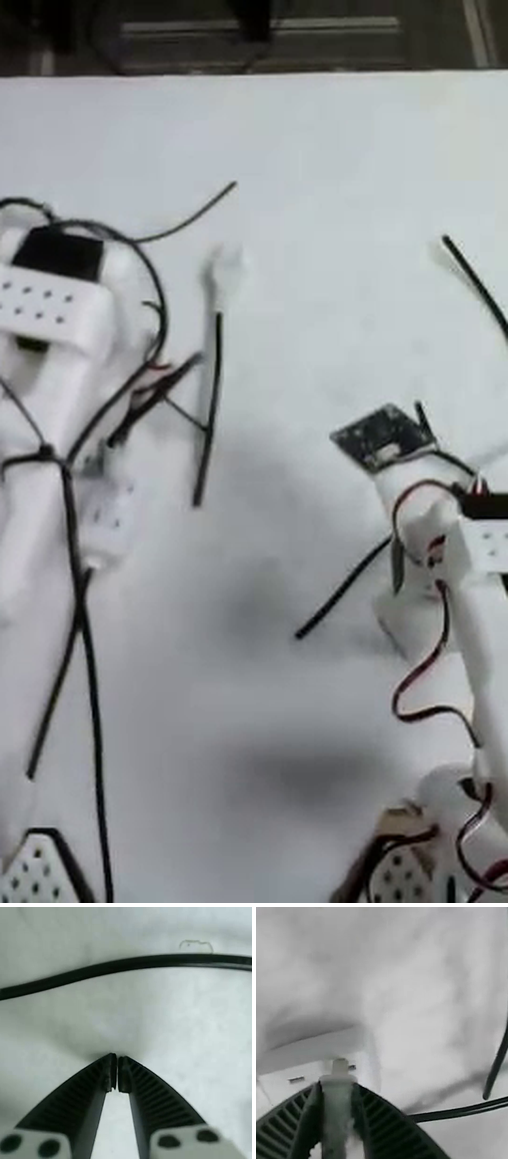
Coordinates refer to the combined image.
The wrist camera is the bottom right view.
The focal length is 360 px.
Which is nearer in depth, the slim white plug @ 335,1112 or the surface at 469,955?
slim white plug @ 335,1112
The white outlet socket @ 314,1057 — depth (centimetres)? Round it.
15
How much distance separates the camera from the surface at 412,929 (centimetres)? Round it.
14
